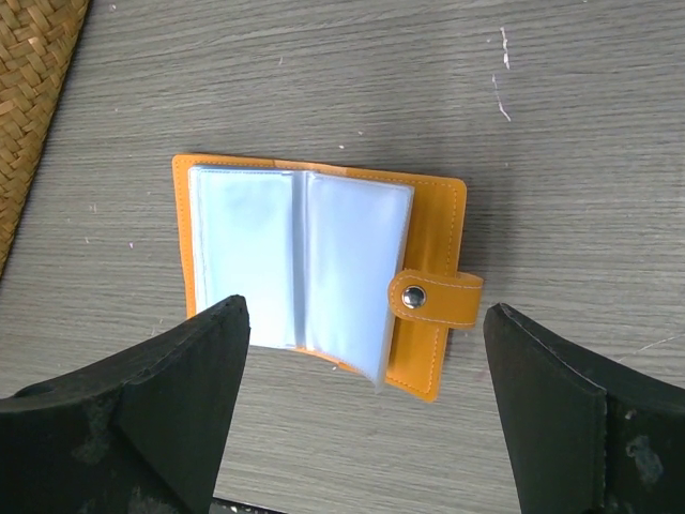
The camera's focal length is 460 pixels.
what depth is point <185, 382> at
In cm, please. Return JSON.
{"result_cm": 10.3}
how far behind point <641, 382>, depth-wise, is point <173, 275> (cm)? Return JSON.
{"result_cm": 20.6}
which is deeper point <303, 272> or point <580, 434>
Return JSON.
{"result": "point <303, 272>"}
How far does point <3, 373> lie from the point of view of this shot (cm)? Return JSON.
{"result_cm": 36.4}
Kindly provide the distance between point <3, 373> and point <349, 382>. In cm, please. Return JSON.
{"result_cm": 28.0}
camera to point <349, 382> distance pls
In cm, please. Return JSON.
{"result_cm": 25.9}
